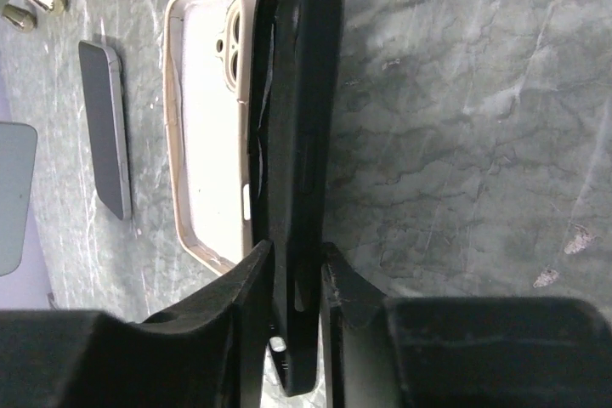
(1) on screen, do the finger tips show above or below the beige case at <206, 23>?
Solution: Below.
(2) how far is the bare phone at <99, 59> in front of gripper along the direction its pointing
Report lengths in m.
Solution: 0.182 m.
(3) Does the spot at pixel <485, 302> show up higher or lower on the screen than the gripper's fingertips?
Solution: Lower.
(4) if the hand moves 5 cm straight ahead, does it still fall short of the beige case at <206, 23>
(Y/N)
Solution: Y.
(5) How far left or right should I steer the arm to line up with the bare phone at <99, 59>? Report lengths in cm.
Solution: Left by 15.8 cm.
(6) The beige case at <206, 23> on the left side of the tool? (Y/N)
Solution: Y.
